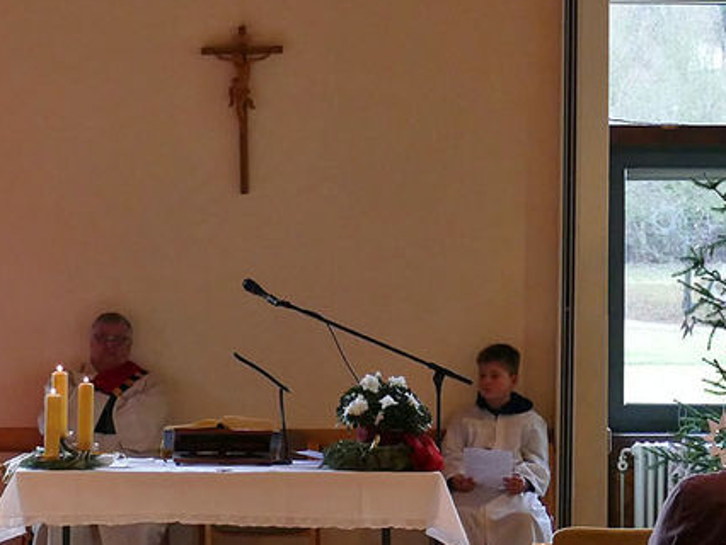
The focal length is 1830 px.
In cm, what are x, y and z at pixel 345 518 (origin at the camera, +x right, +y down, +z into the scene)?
(-7, 99, 734)

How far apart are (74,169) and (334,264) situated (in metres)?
1.32

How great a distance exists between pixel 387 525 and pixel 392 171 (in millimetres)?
2091

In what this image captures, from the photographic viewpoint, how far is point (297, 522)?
733 centimetres

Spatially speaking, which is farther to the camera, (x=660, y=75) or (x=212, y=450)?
(x=660, y=75)

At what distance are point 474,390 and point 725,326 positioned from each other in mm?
2164

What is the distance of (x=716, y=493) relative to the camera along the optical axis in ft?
13.8

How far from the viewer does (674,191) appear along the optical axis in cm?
937

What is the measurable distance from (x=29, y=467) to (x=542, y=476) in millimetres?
2422

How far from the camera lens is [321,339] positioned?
8740 millimetres

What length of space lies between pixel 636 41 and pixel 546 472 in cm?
235

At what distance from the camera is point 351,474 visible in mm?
7355

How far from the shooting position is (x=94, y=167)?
8689 millimetres

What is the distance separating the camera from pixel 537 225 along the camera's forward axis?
28.8 feet

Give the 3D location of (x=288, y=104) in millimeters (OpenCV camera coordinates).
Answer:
(-354, -800, 8739)

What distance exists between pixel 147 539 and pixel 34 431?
0.83m

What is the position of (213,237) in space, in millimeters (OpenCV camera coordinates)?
(-711, -166, 8727)

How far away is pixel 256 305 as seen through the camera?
8757 mm

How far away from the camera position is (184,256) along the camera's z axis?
8.72m
